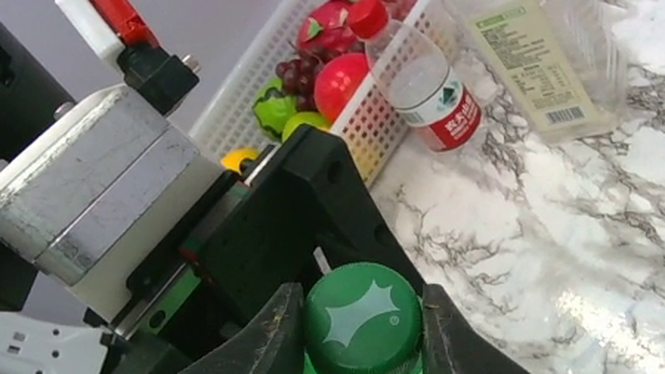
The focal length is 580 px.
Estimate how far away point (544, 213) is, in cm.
47.9
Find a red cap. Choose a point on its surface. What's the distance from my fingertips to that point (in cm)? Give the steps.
Where the fingertips would meet: pixel (365, 298), depth ≈ 14.9 cm
Red cap: pixel (367, 19), depth ≈ 45.0 cm
Forward = object depth - fingertip depth = 45.0 - 14.9 = 30.1 cm
Right of the fingertips ≈ -1.1 cm
Down from the fingertips ≈ -17.6 cm
Straight-line distance = sqrt(forward^2 + right^2 + down^2) = sqrt(30.1^2 + (-1.1)^2 + (-17.6)^2) = 34.9 cm
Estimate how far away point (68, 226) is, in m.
0.119
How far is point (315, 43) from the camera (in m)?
0.656
